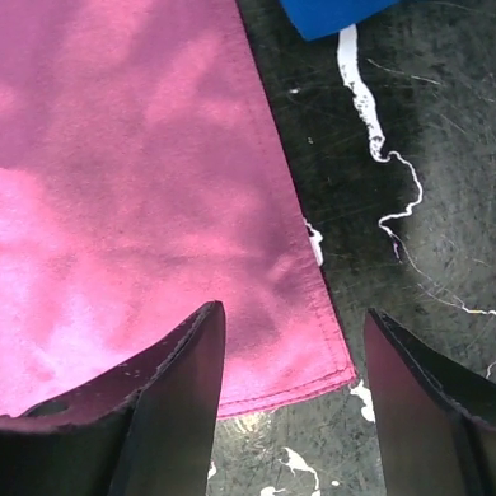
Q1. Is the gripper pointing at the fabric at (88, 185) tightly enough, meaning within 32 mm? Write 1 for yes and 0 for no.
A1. 0

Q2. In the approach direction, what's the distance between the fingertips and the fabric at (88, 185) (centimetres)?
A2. about 4.8 cm

